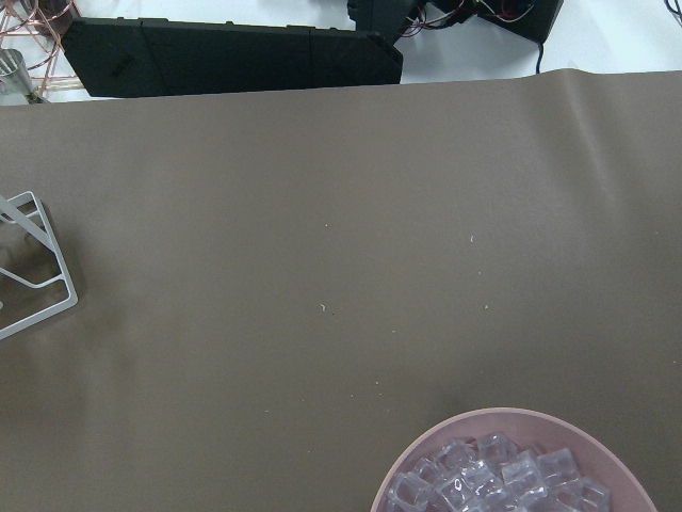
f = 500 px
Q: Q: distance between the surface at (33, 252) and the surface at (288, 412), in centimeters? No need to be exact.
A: 29 cm
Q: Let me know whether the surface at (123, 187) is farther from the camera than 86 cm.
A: no
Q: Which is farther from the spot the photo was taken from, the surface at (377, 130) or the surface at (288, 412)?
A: the surface at (377, 130)
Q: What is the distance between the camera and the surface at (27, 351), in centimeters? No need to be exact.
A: 44 cm
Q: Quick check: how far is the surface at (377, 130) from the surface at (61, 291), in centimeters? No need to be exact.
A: 36 cm
